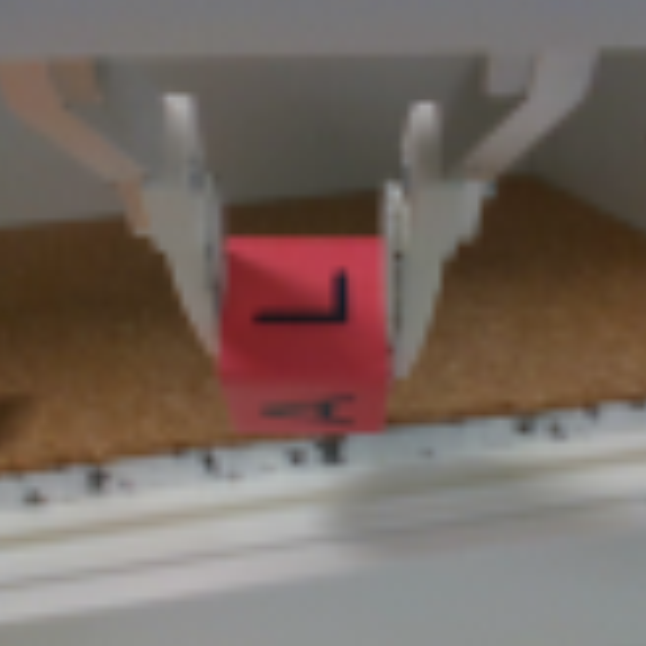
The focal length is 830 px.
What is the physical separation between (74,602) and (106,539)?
24 millimetres

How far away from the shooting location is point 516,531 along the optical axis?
0.692ft

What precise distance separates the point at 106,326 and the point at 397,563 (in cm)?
17.3

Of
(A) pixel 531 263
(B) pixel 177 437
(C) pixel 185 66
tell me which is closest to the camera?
(B) pixel 177 437

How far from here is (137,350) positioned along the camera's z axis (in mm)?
303

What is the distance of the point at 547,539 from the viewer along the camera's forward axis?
8.27 inches

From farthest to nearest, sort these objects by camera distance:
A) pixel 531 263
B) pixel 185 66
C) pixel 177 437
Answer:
pixel 185 66 > pixel 531 263 > pixel 177 437

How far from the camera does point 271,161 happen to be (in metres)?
0.521

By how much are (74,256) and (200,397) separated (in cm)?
20.3

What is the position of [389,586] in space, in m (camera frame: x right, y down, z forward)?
(0.016, 0.064, 0.200)

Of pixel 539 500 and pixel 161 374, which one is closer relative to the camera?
pixel 539 500

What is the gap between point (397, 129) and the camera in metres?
0.522

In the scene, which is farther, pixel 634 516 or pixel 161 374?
pixel 161 374

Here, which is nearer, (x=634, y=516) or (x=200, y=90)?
(x=634, y=516)

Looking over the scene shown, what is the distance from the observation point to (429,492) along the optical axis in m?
0.229

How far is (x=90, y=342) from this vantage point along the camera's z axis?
31.4 cm

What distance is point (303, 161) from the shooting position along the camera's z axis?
52.4cm

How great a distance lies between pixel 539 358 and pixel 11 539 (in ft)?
0.554

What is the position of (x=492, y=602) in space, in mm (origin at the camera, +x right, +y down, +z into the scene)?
(42, 69, 206)

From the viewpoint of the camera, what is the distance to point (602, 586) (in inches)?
8.37

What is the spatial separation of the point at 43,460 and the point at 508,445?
0.134 metres

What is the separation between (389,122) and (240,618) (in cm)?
38.2

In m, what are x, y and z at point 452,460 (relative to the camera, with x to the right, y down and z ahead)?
(0.038, 0.041, 0.244)
